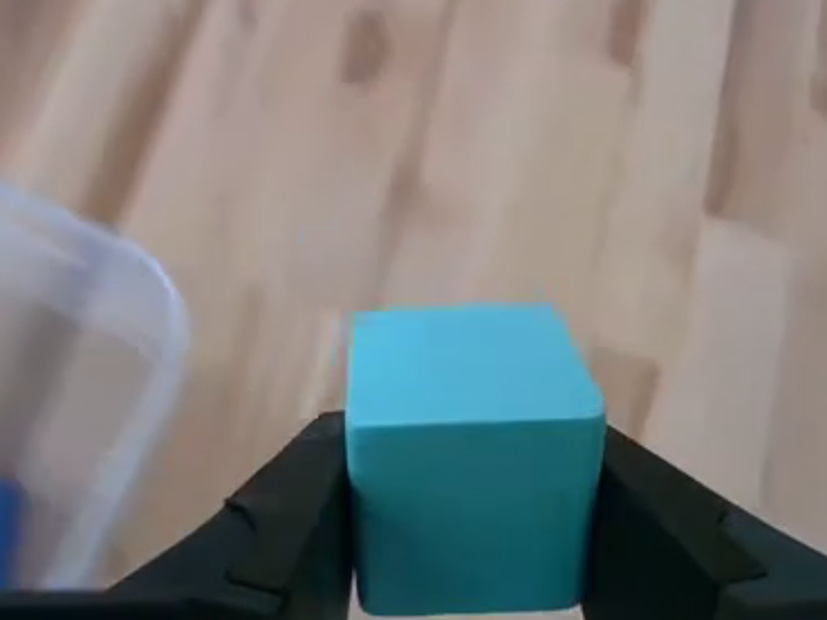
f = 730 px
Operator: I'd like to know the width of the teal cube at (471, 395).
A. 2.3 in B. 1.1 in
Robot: B.
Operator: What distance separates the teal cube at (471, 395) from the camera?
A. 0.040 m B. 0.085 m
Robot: B.
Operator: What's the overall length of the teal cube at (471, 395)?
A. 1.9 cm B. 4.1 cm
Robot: B.
